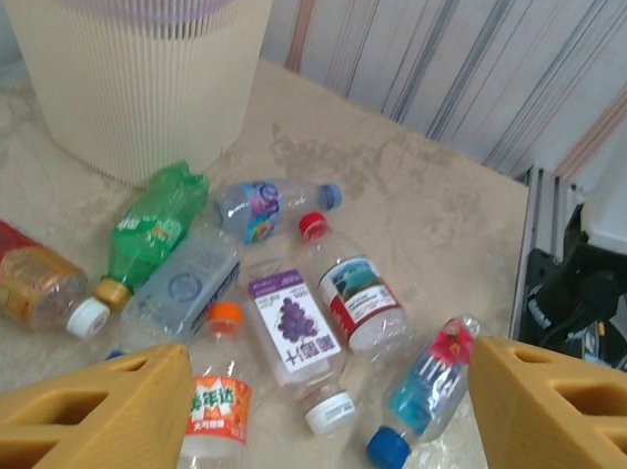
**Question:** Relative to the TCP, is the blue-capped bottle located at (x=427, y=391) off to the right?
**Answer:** Yes

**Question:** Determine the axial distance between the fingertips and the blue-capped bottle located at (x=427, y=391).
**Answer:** Something like 18.8 centimetres.

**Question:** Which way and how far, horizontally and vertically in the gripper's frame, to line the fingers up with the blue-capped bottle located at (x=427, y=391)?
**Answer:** You'd move 8.7 centimetres to the right and 23.4 centimetres down.

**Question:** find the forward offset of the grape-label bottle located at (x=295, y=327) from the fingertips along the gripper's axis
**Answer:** 22.8 centimetres.

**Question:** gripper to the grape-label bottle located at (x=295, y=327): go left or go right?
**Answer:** Left, no doubt.

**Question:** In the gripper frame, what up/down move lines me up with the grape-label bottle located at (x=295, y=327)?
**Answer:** The up/down offset of the grape-label bottle located at (x=295, y=327) from the tool axis, in gripper coordinates, is 20.1 centimetres down.

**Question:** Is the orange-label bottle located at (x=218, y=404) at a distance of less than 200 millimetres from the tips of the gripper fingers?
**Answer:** No

